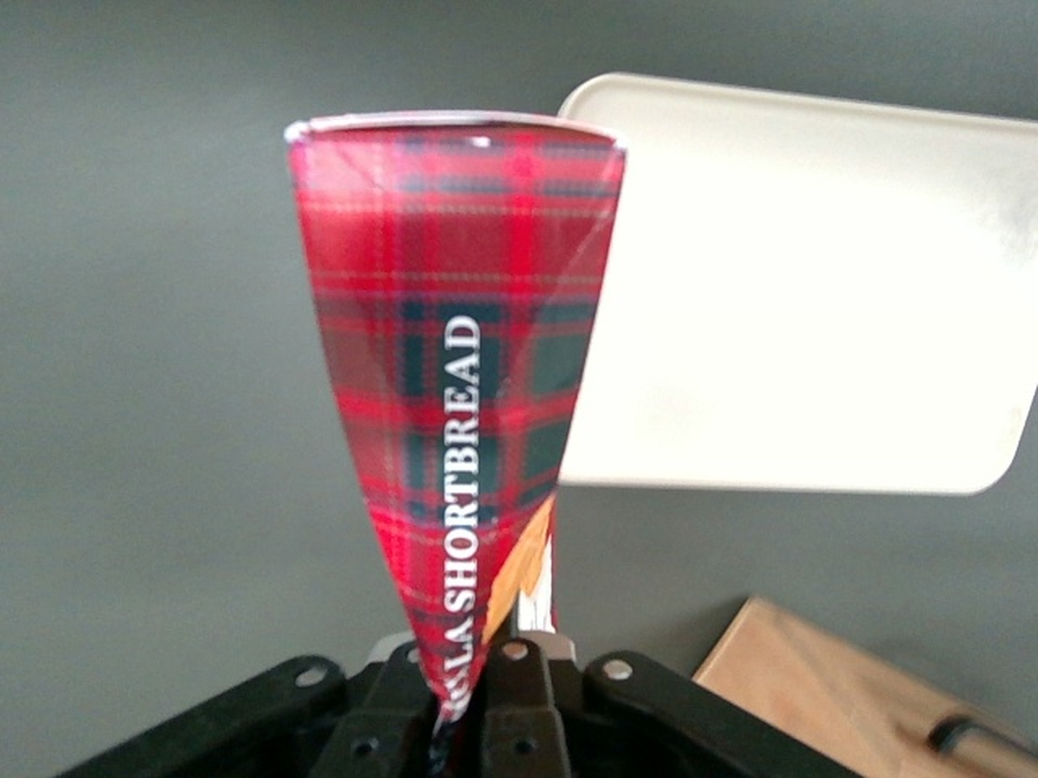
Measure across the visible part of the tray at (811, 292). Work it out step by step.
Real size ~ 27.4 cm
Edges: (792, 489), (802, 96)
Size in the image = sqrt((802 - 792)**2 + (489 - 96)**2) = 393 px
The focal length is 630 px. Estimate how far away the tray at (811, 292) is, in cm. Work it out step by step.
Depth = focal length * real size / size in the image = 630 * 27.4 / 393 = 43.9 cm
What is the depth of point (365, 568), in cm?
46.5
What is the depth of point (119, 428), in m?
0.42
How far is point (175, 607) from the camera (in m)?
0.46
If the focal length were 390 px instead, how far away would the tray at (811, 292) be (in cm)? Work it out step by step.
Depth = focal length * real size / size in the image = 390 * 27.4 / 393 = 27.2 cm
